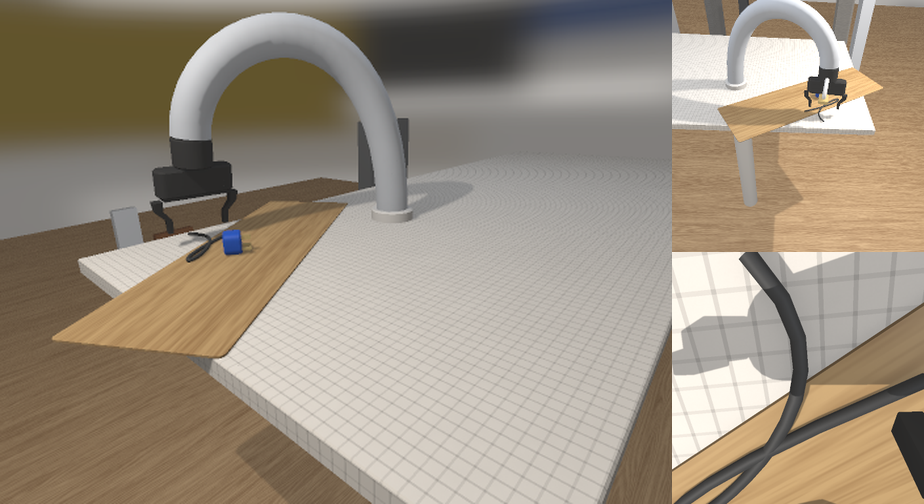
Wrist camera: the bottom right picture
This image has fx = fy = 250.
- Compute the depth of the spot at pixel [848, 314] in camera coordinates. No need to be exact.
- Approx. 4 inches
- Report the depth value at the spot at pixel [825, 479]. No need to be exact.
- Approx. 5 inches
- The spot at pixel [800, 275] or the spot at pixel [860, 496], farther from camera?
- The spot at pixel [860, 496]
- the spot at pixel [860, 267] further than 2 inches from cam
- Yes
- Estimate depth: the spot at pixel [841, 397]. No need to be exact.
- Approx. 4 inches
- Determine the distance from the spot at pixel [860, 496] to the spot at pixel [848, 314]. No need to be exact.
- Approx. 4 inches
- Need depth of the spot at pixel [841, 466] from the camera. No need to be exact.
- Approx. 5 inches
